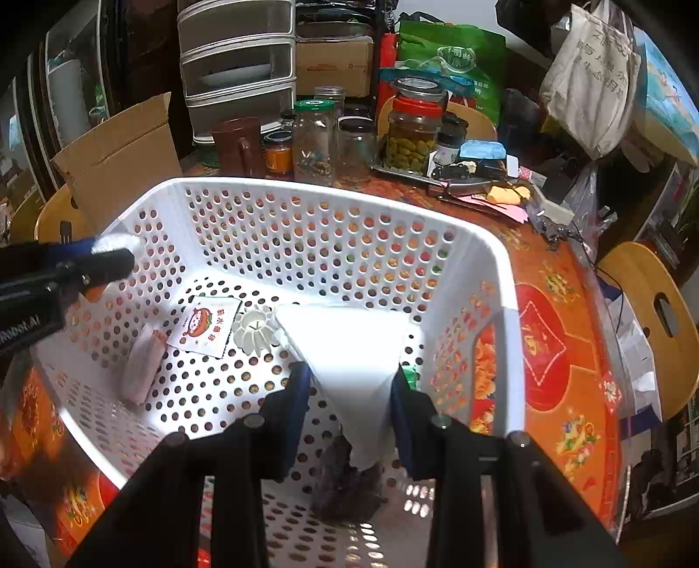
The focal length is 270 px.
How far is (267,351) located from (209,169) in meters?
0.453

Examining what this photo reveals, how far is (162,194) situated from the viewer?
0.198m

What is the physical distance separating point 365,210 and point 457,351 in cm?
11.7

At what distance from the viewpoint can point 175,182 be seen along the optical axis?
0.199 m

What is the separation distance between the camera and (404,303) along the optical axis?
23.3 centimetres

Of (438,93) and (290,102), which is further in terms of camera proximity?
(290,102)

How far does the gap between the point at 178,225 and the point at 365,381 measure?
24.2 centimetres

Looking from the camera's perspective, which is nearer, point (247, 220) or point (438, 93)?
point (247, 220)

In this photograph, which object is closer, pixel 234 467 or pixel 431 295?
pixel 234 467

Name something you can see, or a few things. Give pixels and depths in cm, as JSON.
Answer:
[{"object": "pink pouch", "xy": [142, 364], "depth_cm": 18.9}, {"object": "folded white cloth", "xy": [349, 345], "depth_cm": 12.0}, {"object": "printed packet", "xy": [205, 325], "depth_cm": 23.2}, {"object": "white perforated basket", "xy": [305, 192], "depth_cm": 18.4}]

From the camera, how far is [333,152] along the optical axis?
36.3cm

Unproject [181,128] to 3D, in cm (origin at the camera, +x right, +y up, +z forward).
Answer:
(-44.0, 46.1, 50.9)

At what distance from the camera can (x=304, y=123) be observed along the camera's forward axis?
32.1cm

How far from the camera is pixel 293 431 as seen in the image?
8.1cm

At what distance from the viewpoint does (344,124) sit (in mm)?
349

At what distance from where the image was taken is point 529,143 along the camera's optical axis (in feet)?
2.200

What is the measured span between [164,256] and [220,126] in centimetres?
28.0

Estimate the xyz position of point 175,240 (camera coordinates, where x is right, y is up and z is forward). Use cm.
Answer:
(-17.8, 6.2, 23.4)
